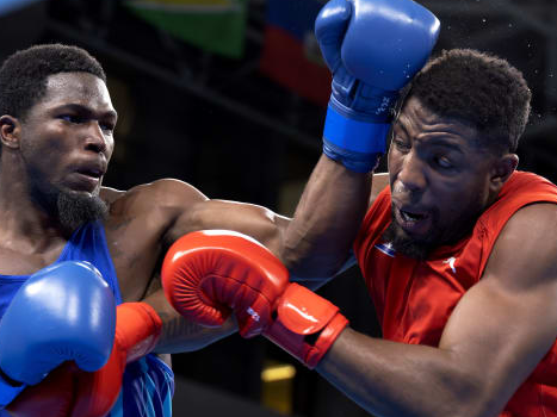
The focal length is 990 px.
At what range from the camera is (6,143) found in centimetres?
262

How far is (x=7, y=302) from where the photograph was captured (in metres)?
2.39

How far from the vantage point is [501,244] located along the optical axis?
6.24 feet

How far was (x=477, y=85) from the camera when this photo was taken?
1.98 meters

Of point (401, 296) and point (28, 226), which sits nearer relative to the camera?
point (401, 296)

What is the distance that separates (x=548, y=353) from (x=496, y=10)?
3.22 m

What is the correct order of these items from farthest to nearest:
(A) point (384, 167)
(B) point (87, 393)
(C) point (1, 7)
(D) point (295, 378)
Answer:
1. (D) point (295, 378)
2. (C) point (1, 7)
3. (A) point (384, 167)
4. (B) point (87, 393)

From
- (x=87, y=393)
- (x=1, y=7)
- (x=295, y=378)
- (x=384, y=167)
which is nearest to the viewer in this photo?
(x=87, y=393)

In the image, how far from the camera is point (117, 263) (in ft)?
8.20

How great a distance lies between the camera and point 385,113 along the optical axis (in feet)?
6.89

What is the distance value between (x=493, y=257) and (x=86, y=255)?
1.07 metres

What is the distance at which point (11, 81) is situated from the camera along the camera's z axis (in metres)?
2.62

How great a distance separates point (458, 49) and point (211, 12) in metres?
4.15

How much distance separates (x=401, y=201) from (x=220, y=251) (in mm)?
378

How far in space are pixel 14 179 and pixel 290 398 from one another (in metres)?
7.22

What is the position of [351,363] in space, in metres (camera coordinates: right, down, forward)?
(0.13, 0.28, 1.79)

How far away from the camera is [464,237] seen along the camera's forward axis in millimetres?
2079

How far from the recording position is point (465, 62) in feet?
6.64

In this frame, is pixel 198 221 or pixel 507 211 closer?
pixel 507 211

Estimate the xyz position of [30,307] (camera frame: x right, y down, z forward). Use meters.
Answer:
(-0.47, 0.19, 1.86)

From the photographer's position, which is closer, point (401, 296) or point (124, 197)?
point (401, 296)

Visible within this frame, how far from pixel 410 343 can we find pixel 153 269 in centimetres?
86

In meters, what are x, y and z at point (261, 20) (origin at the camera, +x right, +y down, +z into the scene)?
(-0.14, -1.52, 7.96)
